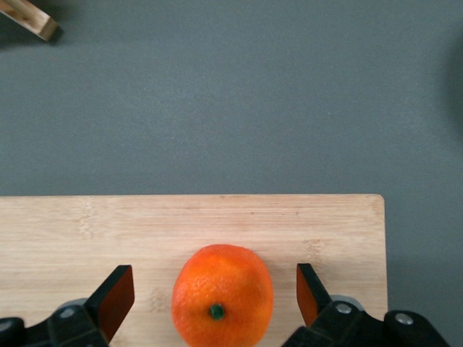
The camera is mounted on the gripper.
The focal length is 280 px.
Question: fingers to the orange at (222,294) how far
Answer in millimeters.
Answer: 8mm

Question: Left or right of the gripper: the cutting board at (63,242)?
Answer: left

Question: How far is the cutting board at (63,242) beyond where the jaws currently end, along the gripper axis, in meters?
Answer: 0.061m

